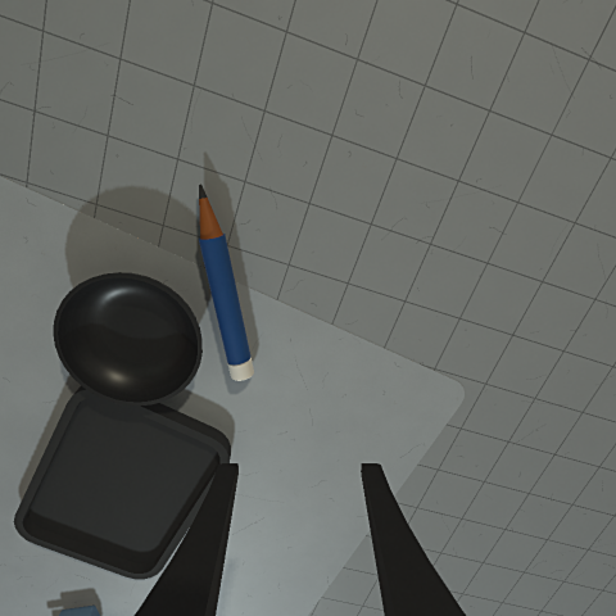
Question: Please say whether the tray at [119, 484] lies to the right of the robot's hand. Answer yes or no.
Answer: No

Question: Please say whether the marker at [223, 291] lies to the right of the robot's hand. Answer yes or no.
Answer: No

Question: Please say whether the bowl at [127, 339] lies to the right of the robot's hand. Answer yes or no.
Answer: No

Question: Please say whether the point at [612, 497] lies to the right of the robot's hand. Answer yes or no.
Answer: Yes

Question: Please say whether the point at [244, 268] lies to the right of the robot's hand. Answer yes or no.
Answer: No

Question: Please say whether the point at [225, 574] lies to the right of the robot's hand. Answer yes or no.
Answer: No

